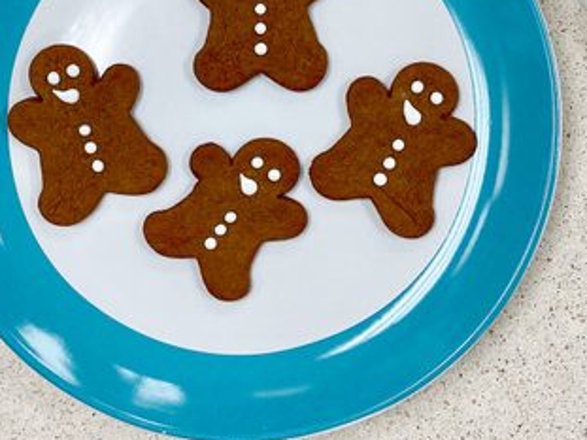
estimated 3D distance, the blue plate at pixel column 182, row 371 to the brown baked cookie at pixel column 83, row 135	10.4 cm.
distance between point column 582, row 314 and point column 472, row 127	8.9 cm.
the blue plate at pixel column 182, row 371 distance from lens	60.7 cm.
distance from camera to point column 472, row 127	60.4 cm.
the brown baked cookie at pixel column 83, row 135 range from camera	60.3 cm.
point column 582, row 314 z distance from camera	61.0 cm.
